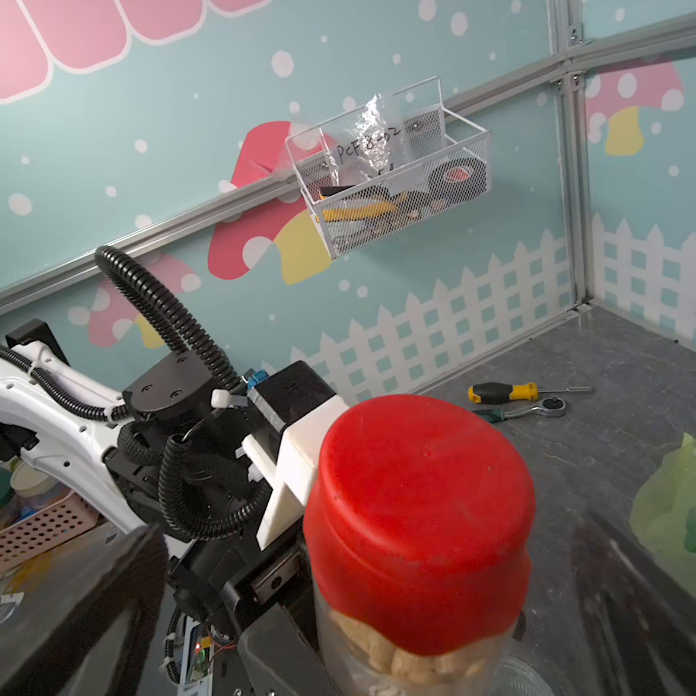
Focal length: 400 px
**Question:** How long is a straight line from the fingertips to the red lid?
**Answer:** I estimate 1.9 cm.

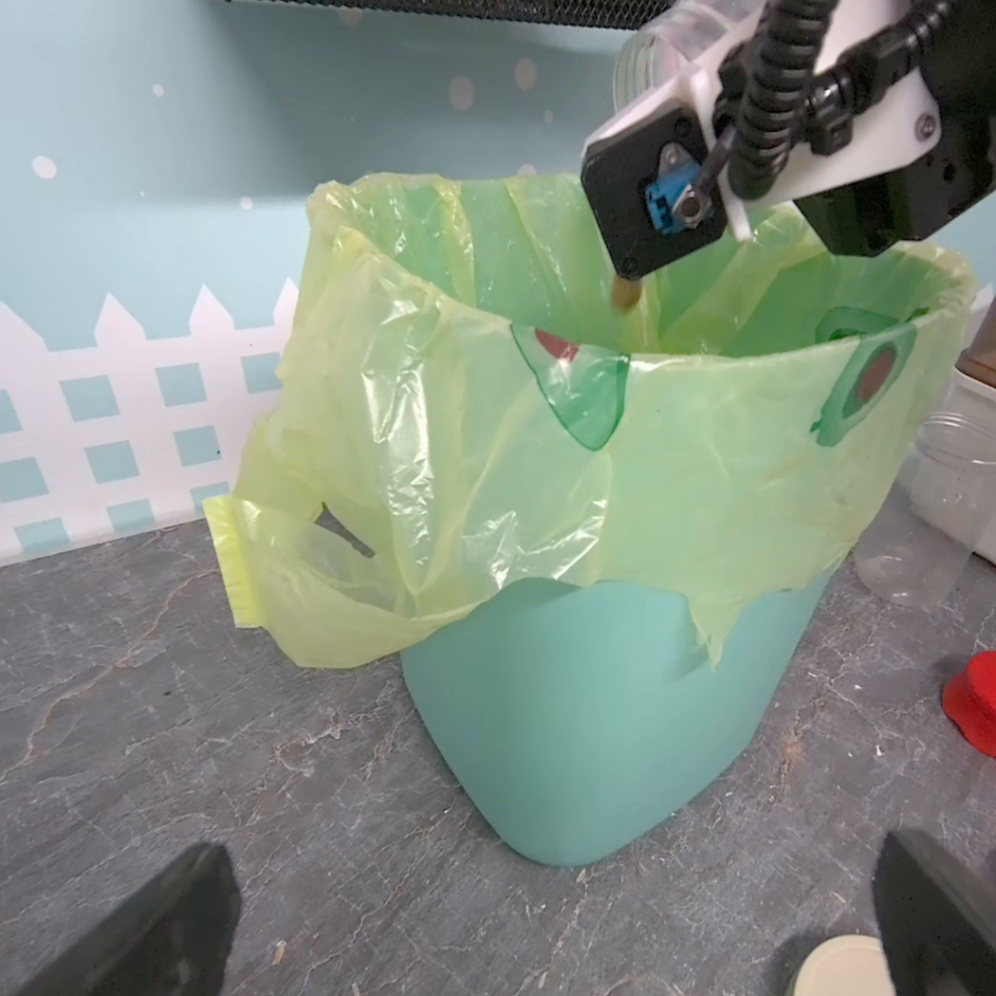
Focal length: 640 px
**Question:** How long is a straight line from the fingertips to the green bag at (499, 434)?
**Answer:** I estimate 9.8 cm.

